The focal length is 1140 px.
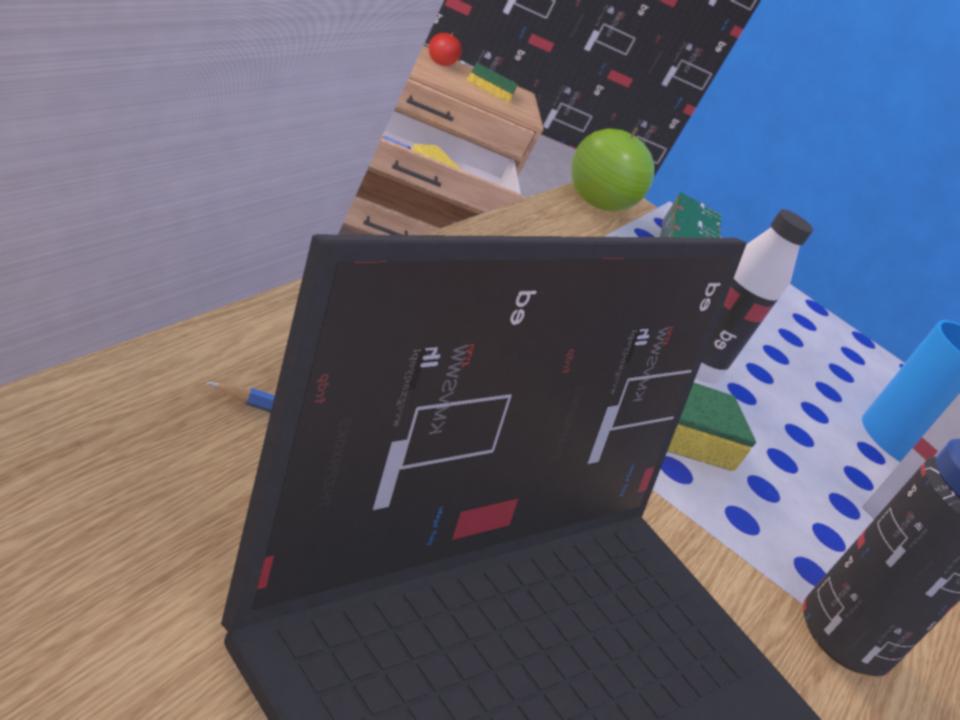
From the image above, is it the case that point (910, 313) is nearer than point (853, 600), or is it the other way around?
point (853, 600)

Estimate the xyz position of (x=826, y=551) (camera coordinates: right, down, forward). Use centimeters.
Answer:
(24.7, 13.6, 81.2)

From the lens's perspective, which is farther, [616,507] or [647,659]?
[616,507]

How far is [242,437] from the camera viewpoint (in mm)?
630

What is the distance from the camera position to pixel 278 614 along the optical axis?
1.719ft

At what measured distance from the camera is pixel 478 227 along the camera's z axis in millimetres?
977

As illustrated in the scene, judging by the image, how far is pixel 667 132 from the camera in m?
3.954

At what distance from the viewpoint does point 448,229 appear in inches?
37.34

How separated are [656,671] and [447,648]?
0.411 ft

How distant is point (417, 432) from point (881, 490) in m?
0.486

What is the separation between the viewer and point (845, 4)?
1320 mm

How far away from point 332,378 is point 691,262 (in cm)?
23.9

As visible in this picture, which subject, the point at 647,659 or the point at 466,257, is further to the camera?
the point at 647,659

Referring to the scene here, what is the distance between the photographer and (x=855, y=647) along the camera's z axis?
0.697 meters

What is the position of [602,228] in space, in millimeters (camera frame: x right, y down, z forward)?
(118, -127, 1100)

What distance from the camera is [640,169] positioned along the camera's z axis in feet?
3.582

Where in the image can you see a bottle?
(754,291)

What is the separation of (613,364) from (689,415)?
0.211 meters
